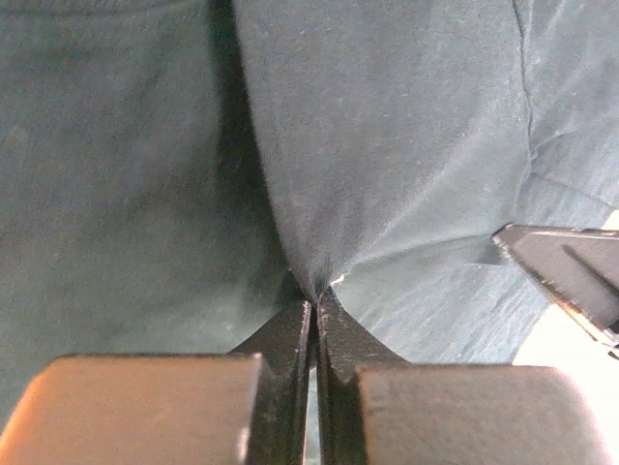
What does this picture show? It shows a close-up of dark grey fabric with a fold pinched between the gripper's jaws, and part of another dark object at the right edge.
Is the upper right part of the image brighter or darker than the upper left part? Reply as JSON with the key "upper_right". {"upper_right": "brighter"}
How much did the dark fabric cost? I can't tell what the fabric cost from a photo.
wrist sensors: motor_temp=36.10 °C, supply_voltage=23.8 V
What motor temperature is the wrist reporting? The wrist reports a motor temperature of 36.10 °C.
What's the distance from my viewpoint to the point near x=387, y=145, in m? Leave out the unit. 0.168
